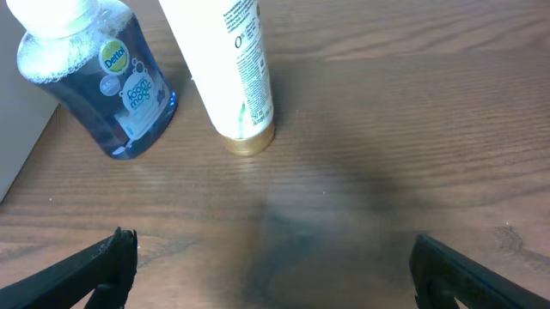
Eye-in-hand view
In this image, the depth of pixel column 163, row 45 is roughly 32 centimetres.
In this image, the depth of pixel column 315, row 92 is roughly 27 centimetres.
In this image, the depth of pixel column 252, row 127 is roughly 20 centimetres.
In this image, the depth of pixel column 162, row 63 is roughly 30 centimetres.
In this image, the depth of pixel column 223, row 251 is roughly 19 centimetres.
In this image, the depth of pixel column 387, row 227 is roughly 19 centimetres.
